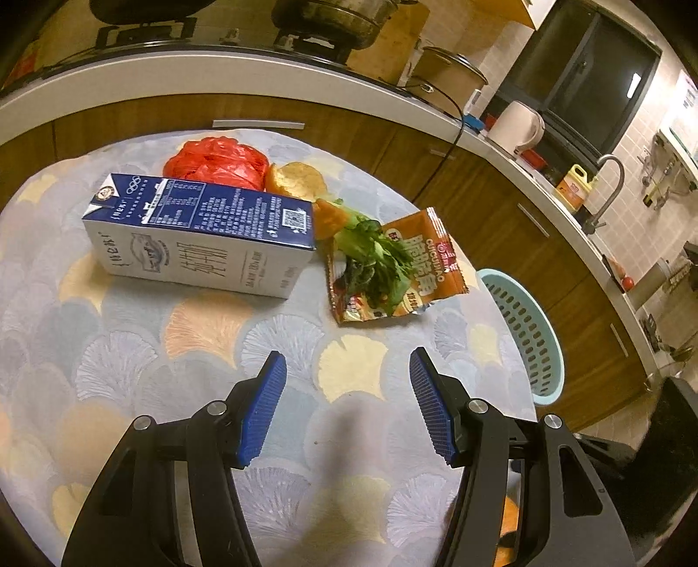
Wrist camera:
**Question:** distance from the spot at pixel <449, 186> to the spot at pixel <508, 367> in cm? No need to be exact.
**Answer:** About 72cm.

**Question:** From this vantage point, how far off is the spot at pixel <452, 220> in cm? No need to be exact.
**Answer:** 91cm.

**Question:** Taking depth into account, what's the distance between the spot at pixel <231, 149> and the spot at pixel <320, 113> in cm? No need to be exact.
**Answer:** 26cm

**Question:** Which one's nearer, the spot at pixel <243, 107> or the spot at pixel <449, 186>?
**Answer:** The spot at pixel <243, 107> is closer.

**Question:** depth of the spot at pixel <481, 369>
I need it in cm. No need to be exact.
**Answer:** 21cm or so.

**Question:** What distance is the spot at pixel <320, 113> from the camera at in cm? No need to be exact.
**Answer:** Around 35cm.

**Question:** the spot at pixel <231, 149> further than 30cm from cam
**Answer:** no

